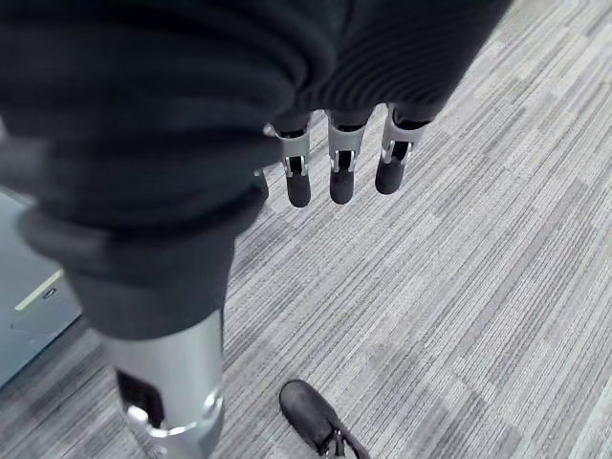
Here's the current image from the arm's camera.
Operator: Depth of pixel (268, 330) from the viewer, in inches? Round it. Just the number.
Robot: 22
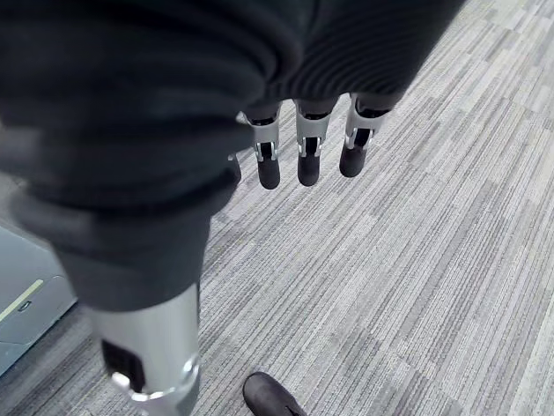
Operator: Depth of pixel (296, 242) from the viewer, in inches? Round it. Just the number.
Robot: 25
